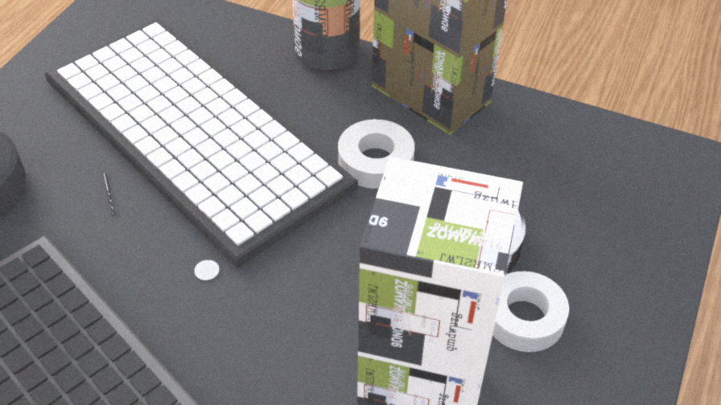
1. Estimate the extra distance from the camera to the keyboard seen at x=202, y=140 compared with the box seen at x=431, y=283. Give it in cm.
31.0
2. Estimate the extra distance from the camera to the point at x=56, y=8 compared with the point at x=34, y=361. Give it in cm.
141.5
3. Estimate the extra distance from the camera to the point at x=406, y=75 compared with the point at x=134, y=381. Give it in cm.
18.7
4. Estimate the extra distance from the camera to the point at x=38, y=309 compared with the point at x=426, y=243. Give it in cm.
19.9
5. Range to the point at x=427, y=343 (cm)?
52.6
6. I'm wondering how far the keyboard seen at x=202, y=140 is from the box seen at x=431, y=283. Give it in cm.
37.1
